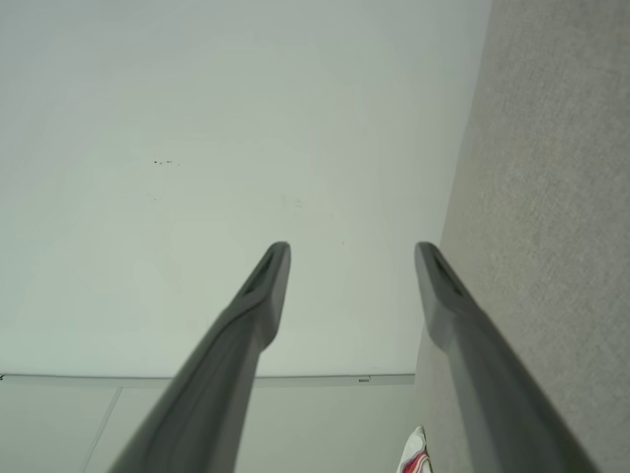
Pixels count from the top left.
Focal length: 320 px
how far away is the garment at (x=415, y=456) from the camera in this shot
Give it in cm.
53.0
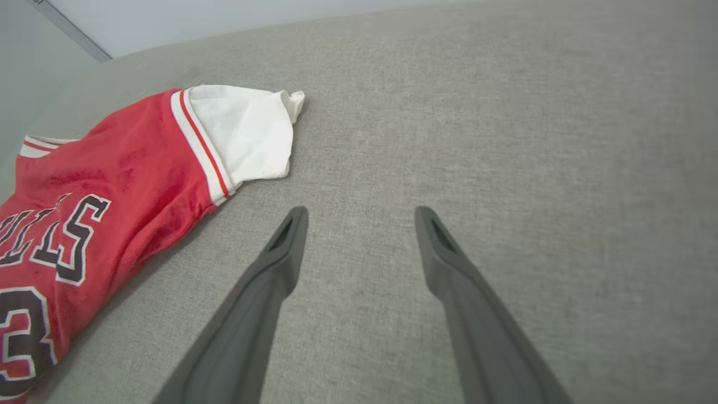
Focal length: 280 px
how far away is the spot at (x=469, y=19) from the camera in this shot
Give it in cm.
25.4
